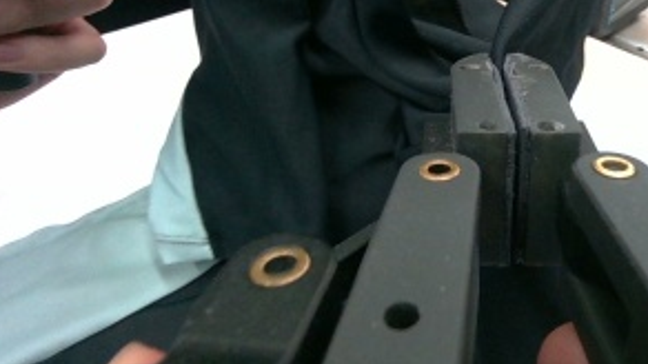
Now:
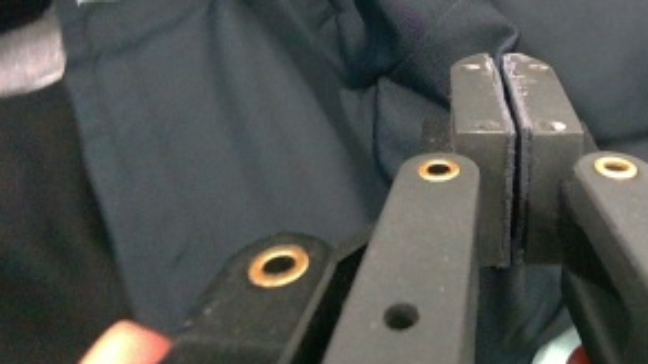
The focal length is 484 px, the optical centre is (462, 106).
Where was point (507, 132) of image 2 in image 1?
moved
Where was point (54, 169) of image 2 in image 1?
out of view
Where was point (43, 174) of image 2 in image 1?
out of view
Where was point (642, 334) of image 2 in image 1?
on the gripper
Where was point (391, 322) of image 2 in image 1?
on the gripper
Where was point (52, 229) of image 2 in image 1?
out of view
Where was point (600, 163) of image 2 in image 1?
on the gripper
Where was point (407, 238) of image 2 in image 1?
on the gripper
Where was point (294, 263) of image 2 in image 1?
on the gripper
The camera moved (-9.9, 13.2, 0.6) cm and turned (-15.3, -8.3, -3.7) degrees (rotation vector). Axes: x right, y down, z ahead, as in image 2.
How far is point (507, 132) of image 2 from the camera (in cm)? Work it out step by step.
Same point in image 1: it moved, so can't triangulate
Estimated depth ≈ 8.1 cm
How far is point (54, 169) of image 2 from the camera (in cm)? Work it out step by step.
Same point in image 1: out of view, so can't triangulate
Estimated depth ≈ 27.0 cm
